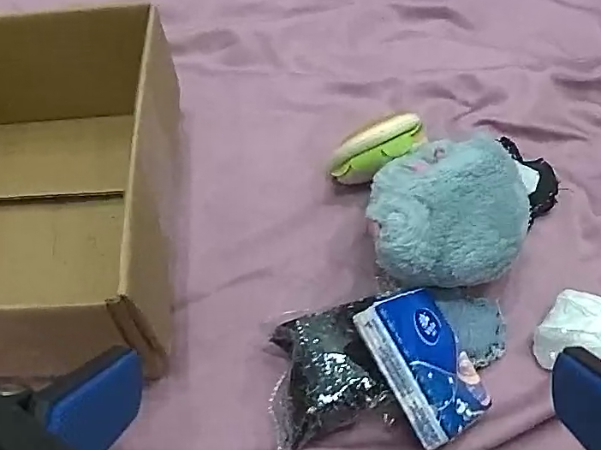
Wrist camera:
<question>To reach the blue-and-white tissue pack, does the brown cardboard box at (11,233) need to go left or right, judging by the image?
A. left
B. right</question>
<answer>B</answer>
<question>The blue-and-white tissue pack doesn't move. Which direction in the frame, up or down, does the brown cardboard box at (11,233) have to travel to reach it?
A. up
B. down</question>
<answer>B</answer>
